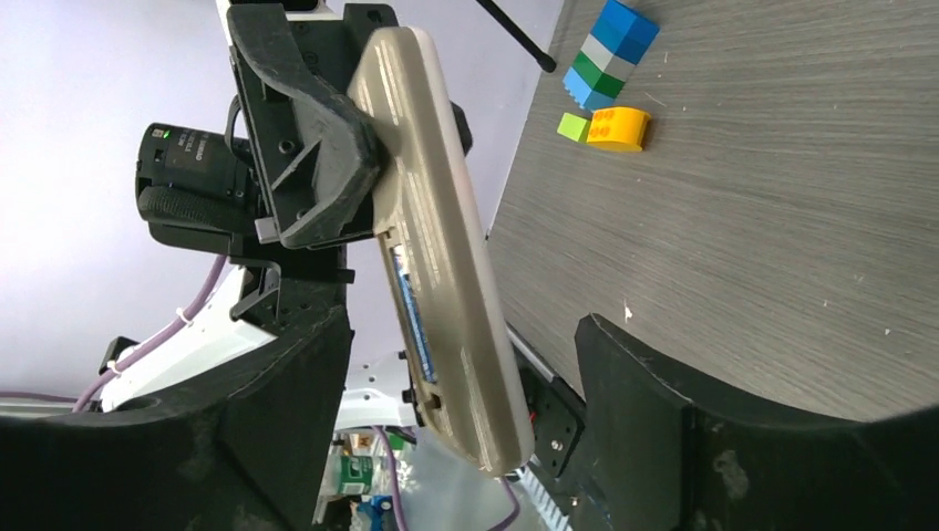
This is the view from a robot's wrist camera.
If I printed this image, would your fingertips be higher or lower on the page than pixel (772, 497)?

In the image, the fingertips appear higher than pixel (772, 497).

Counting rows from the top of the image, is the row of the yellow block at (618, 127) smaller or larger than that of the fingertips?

The row number is smaller for the yellow block at (618, 127).

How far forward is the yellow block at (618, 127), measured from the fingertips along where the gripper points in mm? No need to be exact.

Roughly 298 millimetres.

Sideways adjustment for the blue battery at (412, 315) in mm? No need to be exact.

15 millimetres left.

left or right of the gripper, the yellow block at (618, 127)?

Right, as far as I can tell.

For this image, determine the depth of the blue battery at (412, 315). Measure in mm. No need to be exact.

Close to 146 millimetres.

